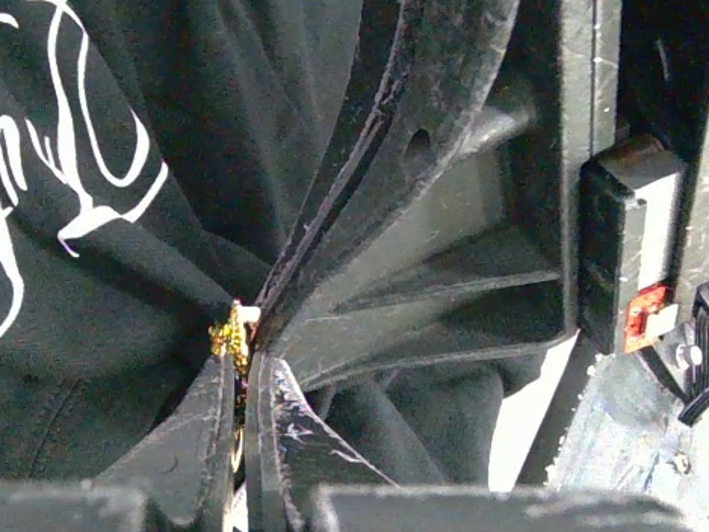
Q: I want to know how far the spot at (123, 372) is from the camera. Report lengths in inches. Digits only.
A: 6.7
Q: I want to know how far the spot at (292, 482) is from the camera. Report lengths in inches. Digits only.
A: 3.0
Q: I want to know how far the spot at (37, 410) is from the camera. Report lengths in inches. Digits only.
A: 6.0
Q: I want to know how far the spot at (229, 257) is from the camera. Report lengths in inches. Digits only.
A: 7.6
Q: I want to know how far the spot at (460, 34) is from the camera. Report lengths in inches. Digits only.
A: 4.2
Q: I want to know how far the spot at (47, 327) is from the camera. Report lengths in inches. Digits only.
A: 6.2
